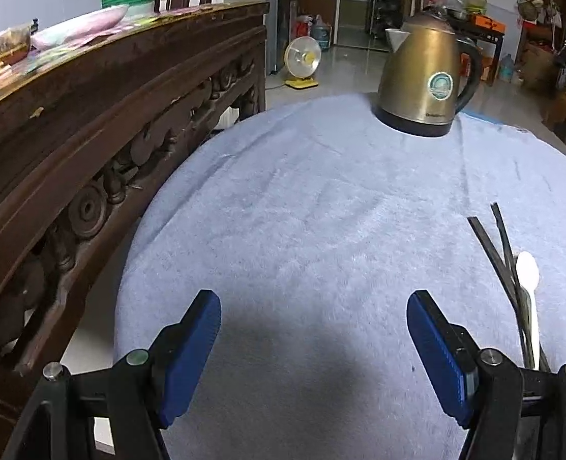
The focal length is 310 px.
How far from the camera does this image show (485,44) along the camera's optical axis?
2.870m

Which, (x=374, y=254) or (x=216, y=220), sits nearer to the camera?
(x=374, y=254)

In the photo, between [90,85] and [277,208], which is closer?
[90,85]

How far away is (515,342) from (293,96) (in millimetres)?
2269

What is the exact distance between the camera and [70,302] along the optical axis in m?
0.245

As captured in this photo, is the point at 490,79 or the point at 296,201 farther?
the point at 490,79

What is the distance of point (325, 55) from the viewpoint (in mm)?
3247

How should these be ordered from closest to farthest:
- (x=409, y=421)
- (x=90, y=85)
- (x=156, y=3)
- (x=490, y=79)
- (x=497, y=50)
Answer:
(x=409, y=421) → (x=90, y=85) → (x=156, y=3) → (x=497, y=50) → (x=490, y=79)

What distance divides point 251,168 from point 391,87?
0.291 meters

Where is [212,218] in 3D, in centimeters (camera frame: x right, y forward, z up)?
(-7.8, 34.2, 1.2)

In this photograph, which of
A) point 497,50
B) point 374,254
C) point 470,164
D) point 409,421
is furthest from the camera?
point 497,50

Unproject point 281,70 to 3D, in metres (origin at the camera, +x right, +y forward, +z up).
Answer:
(-0.037, 2.663, 1.492)

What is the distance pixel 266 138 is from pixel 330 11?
4168 mm

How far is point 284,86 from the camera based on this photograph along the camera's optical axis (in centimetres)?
236.1

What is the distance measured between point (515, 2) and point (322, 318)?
509.1 cm

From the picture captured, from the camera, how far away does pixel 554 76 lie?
2.572 m

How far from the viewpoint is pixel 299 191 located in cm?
37.5

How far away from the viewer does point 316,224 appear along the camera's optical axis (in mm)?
333

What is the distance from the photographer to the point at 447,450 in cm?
15.9

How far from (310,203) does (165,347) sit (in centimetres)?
29.4

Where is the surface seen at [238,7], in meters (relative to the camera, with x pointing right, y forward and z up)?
(-0.097, 0.493, 0.431)

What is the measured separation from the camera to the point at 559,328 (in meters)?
0.213

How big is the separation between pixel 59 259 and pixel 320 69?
3.038 m
